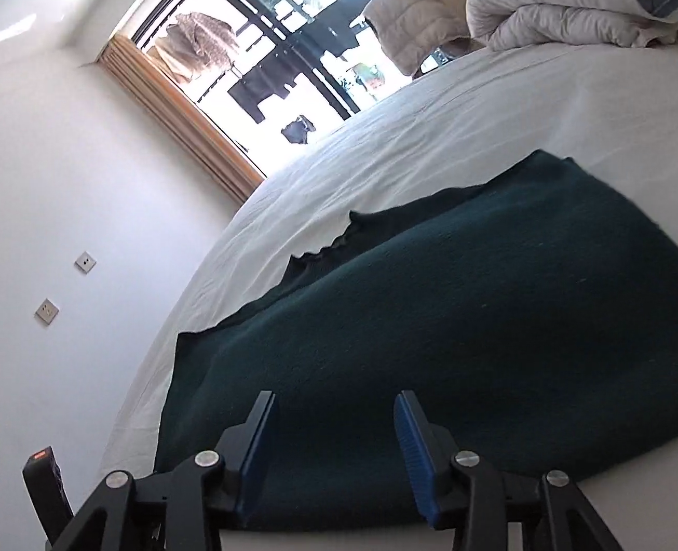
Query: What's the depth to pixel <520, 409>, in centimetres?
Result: It's roughly 11.4 centimetres from the lens.
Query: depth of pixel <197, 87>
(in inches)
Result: 102.7 inches, roughly.
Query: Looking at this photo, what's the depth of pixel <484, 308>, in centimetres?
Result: It's roughly 15.6 centimetres from the lens.
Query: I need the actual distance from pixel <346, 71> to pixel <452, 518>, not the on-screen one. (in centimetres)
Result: They're about 373.0 centimetres apart.
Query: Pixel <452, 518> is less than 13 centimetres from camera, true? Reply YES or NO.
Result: YES
